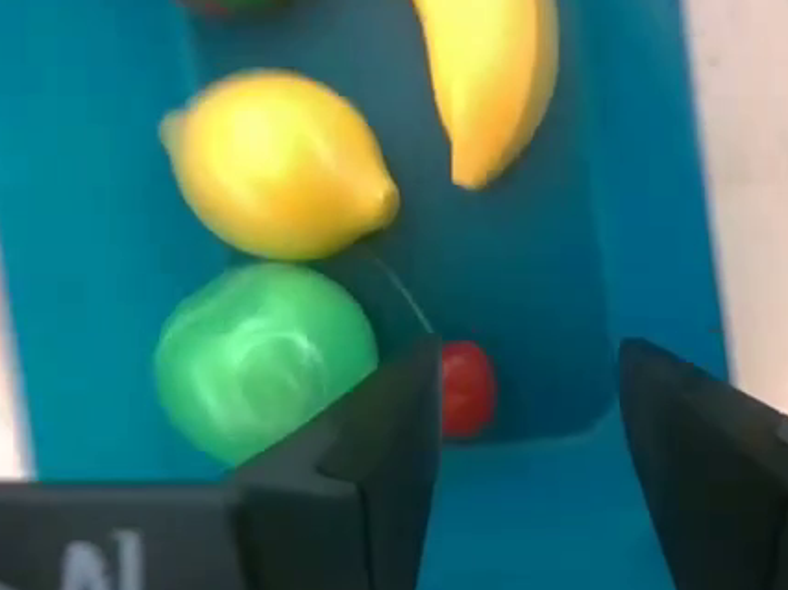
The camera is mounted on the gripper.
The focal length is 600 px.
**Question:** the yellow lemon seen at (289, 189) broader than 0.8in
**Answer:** Yes

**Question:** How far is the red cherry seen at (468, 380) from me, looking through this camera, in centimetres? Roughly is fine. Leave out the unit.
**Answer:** 15

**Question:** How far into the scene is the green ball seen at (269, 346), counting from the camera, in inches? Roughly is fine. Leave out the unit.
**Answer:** 5

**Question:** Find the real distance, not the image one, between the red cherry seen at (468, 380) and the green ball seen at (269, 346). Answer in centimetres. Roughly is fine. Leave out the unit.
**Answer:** 5

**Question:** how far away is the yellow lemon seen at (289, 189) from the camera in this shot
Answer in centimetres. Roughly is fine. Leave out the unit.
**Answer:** 13

